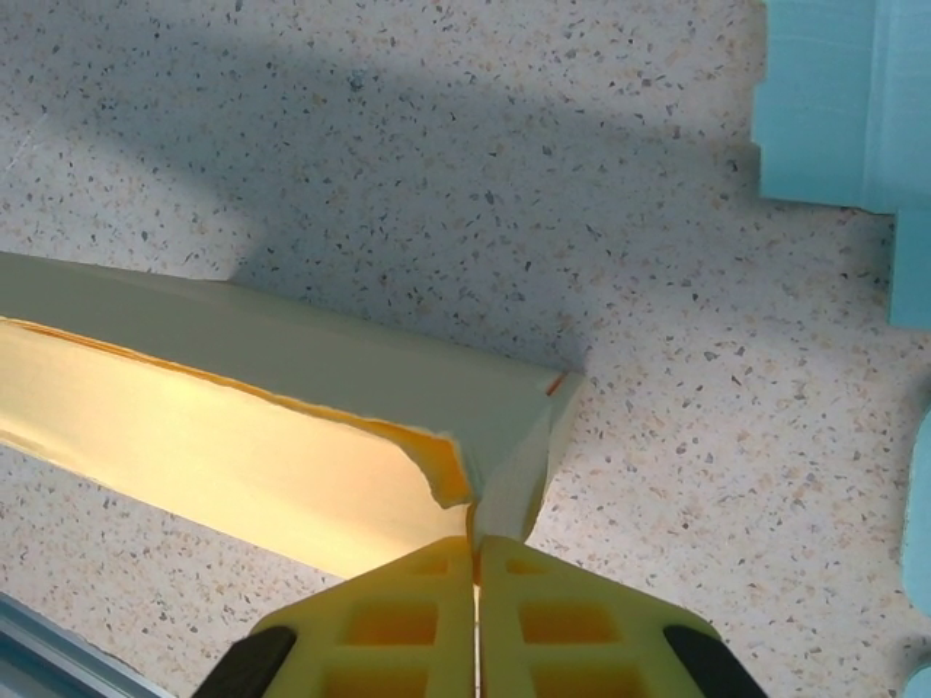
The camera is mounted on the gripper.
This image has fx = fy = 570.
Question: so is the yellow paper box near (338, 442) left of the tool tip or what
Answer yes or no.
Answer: Yes

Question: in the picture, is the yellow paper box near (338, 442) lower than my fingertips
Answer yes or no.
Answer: No

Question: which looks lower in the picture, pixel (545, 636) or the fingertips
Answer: Pixel (545, 636)

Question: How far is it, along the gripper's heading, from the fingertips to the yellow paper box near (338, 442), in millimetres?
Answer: 19 millimetres

